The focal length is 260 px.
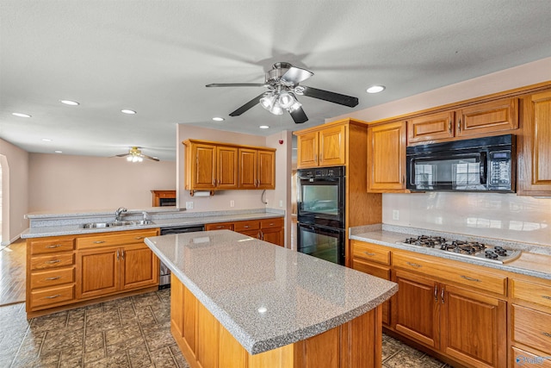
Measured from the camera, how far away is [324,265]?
160 centimetres

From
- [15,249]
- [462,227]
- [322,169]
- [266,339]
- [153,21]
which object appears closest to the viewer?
[266,339]

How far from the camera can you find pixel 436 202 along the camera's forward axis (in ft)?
8.52

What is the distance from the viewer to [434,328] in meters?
2.04

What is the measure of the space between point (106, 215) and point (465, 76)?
4487 mm

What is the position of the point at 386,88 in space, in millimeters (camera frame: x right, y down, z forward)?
(1115, -956, 2564)

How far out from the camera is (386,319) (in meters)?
2.38

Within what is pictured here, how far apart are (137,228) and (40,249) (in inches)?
36.3

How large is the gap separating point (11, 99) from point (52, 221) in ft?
4.83

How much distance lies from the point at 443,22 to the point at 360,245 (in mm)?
1935

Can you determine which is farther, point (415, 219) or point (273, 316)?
point (415, 219)

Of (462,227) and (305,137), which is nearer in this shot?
(462,227)

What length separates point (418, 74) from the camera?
2264mm

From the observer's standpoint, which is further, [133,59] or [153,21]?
[133,59]

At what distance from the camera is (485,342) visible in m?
1.79

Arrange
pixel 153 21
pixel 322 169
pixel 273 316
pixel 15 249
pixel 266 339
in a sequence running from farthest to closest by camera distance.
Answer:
pixel 15 249 > pixel 322 169 > pixel 153 21 > pixel 273 316 > pixel 266 339

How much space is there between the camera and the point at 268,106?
1916 mm

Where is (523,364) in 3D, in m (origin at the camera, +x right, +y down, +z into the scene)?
(1.59, 1.16, 1.64)

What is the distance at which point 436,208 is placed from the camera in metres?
2.60

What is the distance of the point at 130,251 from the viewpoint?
3227 millimetres

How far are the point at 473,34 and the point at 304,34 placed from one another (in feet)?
3.57

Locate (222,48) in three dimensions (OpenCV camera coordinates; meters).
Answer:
(-0.38, -0.97, 1.84)

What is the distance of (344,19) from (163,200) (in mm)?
8952
